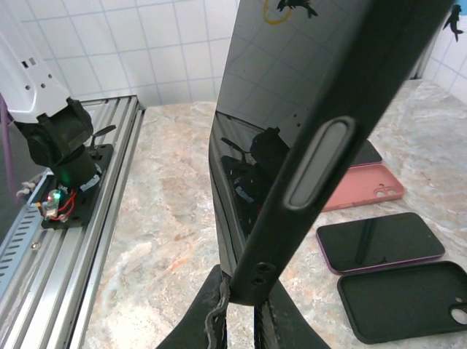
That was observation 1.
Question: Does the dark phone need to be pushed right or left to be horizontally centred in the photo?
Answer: left

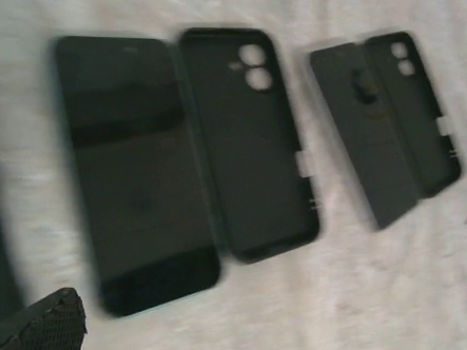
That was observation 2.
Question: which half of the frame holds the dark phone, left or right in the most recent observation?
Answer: left

